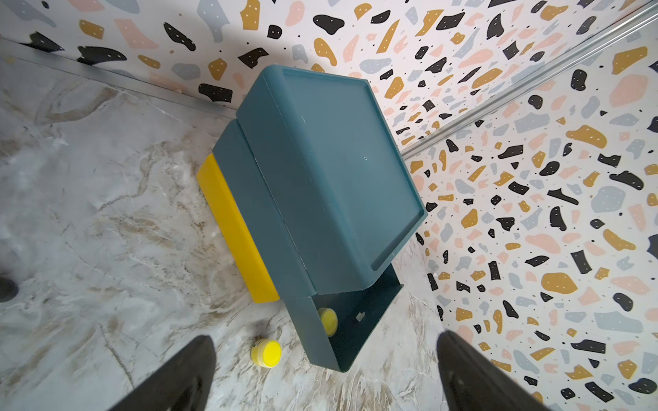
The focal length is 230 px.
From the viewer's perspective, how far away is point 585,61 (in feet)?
1.82

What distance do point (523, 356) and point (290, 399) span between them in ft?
2.27

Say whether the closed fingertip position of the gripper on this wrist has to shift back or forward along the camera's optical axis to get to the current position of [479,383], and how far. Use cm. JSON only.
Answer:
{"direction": "back", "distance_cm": 2.6}

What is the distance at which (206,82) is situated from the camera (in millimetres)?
389

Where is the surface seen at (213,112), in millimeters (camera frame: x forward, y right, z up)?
(410, -200, 170)

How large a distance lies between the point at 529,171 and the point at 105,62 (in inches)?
36.32

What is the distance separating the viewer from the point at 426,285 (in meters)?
0.73

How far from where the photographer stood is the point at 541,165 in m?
0.61

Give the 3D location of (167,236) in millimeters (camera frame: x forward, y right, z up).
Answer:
(306, -210, -27)

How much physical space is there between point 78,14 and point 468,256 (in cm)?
93.9

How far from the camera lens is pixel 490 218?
2.263 feet

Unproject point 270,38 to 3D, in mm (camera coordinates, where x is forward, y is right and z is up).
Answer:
(348, -82, 250)

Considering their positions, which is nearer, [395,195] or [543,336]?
[395,195]

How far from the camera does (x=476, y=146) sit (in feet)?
2.32

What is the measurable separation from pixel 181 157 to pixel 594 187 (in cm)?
88.9

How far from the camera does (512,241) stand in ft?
2.16

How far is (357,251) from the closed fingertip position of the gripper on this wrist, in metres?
0.11

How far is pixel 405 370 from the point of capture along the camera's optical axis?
544 mm

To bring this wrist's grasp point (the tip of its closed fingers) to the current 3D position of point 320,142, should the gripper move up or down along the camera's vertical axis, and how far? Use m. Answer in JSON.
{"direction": "up", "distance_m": 0.113}

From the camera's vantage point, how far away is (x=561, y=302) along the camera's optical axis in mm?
594

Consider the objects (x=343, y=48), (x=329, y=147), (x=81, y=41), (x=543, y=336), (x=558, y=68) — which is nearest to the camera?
(x=329, y=147)

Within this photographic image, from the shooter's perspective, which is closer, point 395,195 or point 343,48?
point 395,195

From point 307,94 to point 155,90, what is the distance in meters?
0.29

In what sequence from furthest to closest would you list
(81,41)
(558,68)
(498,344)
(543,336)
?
(498,344) → (543,336) → (558,68) → (81,41)

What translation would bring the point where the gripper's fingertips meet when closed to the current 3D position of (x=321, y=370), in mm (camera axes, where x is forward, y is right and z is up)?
(303, -6, -201)

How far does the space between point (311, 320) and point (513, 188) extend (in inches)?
27.45

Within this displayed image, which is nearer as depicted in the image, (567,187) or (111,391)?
(111,391)
